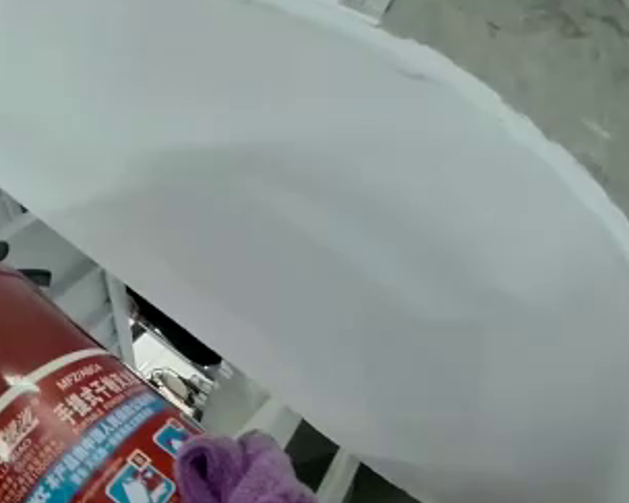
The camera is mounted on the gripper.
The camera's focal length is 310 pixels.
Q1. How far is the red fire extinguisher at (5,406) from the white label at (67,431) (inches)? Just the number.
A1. 1.1

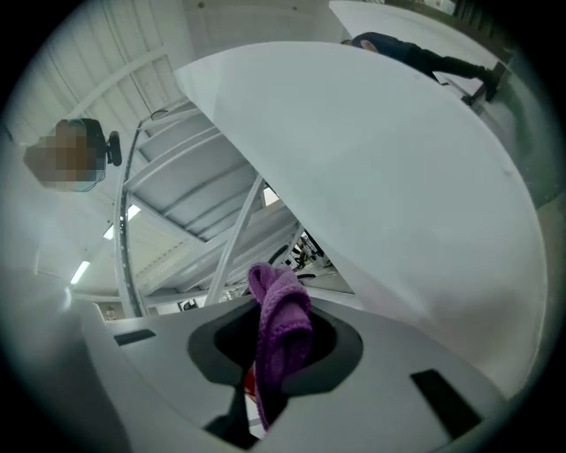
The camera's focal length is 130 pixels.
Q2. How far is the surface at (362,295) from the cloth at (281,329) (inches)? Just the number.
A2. 6.1

